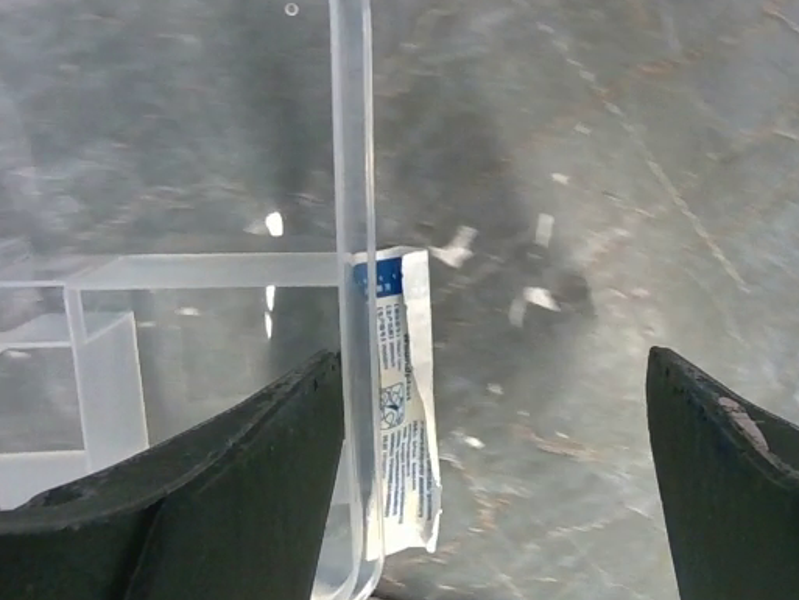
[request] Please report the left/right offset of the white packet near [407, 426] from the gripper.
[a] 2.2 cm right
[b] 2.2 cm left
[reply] b
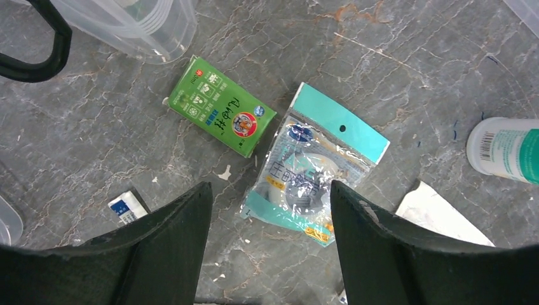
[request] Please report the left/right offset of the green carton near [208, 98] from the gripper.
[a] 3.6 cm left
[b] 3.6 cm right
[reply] a
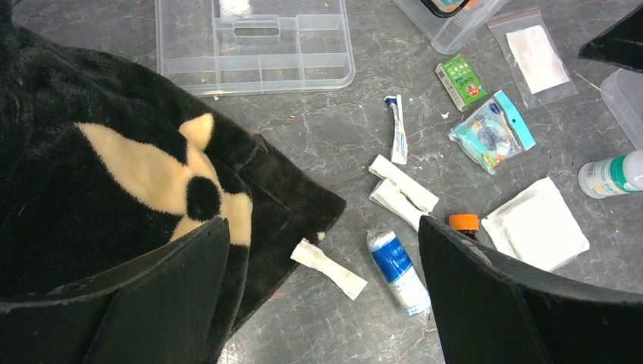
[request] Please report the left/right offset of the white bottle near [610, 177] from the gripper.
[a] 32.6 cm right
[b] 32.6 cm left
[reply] a
